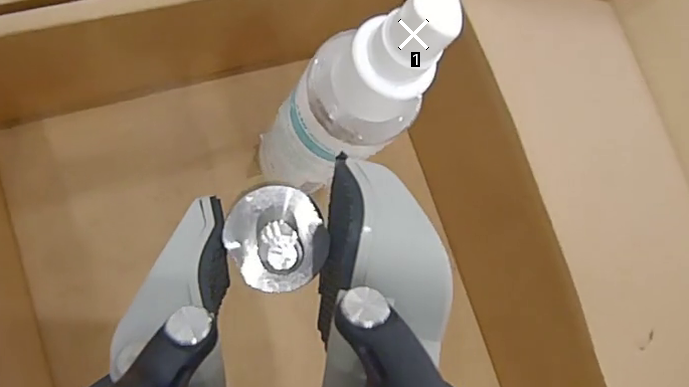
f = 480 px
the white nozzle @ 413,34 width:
17 mm
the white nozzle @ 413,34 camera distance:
119 mm
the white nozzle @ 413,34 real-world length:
32 mm
